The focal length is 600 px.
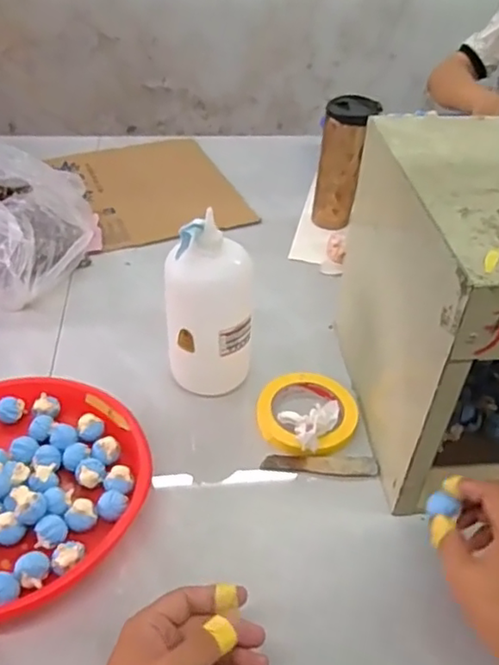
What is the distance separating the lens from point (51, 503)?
0.553 m

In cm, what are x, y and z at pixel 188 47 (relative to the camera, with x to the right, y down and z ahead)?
(-20.7, -96.7, 202.3)

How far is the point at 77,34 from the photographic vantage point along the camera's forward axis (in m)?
1.981

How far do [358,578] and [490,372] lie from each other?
283mm

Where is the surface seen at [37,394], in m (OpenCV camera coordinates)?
(-0.226, 0.066, 0.646)

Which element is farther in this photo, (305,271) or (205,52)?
(205,52)

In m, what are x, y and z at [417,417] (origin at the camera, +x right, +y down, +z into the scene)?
(0.142, 0.071, 0.507)

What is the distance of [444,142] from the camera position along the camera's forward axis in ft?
1.836

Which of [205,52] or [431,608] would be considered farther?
[205,52]

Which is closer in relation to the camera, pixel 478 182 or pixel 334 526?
pixel 478 182

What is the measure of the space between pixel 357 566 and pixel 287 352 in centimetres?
28.1

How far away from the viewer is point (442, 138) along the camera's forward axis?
0.568 metres

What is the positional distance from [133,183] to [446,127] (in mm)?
607

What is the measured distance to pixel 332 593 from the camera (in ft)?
1.721

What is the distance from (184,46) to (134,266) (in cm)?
145.1

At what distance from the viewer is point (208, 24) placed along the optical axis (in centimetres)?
199.4

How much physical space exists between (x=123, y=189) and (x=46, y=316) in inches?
12.79

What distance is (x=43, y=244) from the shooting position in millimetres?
816

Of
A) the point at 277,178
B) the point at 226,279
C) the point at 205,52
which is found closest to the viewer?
the point at 226,279

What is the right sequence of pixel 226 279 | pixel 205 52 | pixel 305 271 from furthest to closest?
pixel 205 52 → pixel 305 271 → pixel 226 279

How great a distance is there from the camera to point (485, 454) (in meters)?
0.630

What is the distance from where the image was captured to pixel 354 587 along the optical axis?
0.529 meters

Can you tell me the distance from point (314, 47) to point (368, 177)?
5.410ft
